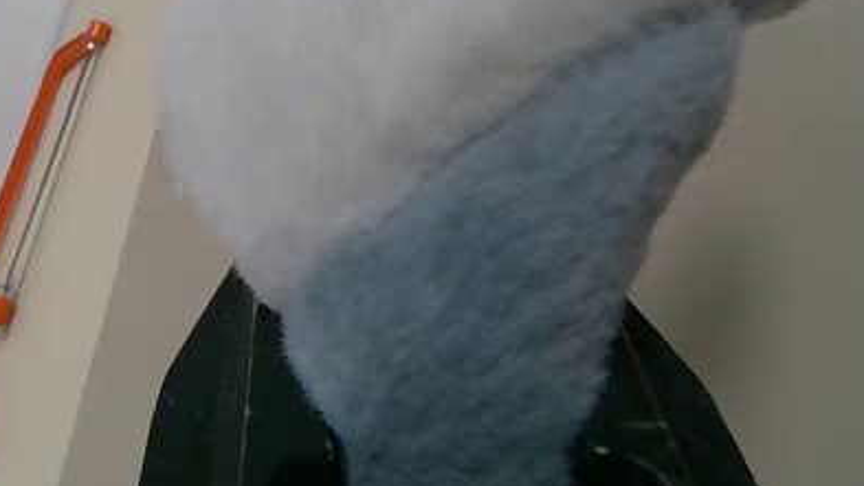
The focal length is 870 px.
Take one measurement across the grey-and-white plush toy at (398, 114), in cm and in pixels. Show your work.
Actual span ≈ 4.5 cm
Endpoints: (174, 2), (646, 238)
Apparent span = sqrt((646 - 174)^2 + (238 - 2)^2) = 528 px
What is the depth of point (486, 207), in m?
0.059
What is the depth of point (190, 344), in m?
0.067
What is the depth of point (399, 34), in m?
0.062
